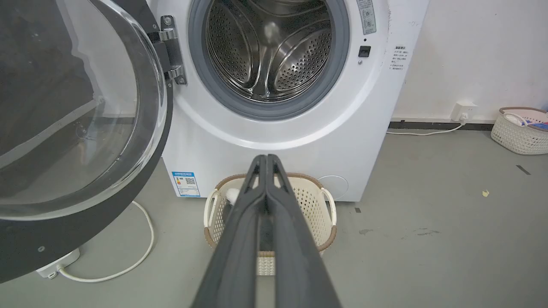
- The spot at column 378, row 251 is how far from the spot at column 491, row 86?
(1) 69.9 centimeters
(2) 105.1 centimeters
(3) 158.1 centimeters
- 2
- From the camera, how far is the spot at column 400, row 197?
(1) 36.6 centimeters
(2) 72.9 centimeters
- 2
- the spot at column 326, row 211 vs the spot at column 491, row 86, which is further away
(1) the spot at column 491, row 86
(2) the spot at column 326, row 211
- 1
